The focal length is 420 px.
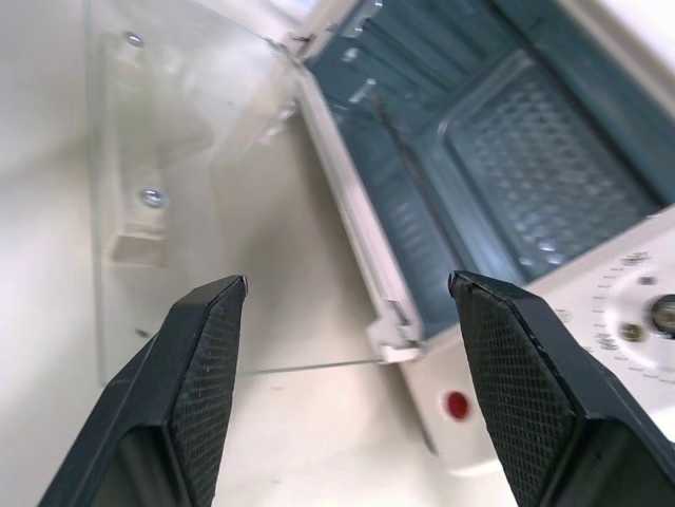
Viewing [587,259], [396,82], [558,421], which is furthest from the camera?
[396,82]

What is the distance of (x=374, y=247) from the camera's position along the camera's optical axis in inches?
10.00

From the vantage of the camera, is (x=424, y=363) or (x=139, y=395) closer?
(x=139, y=395)

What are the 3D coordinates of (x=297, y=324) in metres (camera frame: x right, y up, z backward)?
(-0.020, -0.041, -0.241)

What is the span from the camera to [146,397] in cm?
6.0

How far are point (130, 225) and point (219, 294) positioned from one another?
0.446 feet

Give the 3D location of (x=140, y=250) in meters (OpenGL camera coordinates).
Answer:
(-0.091, 0.001, -0.197)

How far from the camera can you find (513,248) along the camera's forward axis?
36.9cm

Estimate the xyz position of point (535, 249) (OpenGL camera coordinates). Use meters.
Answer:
(0.174, 0.003, -0.356)

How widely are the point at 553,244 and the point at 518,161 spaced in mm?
84

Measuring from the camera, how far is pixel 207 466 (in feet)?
0.229

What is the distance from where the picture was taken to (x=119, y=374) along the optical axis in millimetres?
64

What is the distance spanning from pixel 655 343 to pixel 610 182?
0.673 feet

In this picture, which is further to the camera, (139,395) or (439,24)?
(439,24)

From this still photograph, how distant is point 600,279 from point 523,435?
135 mm

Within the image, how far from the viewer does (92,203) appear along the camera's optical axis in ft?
0.649

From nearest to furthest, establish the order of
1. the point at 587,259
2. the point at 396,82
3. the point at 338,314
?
the point at 587,259
the point at 338,314
the point at 396,82

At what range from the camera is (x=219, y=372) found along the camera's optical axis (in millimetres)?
78

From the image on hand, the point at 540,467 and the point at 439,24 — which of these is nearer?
the point at 540,467

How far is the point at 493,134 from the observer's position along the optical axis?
15.52 inches

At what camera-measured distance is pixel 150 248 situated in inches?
7.89

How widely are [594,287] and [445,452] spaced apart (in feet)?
0.373

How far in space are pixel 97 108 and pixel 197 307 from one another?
0.698 ft
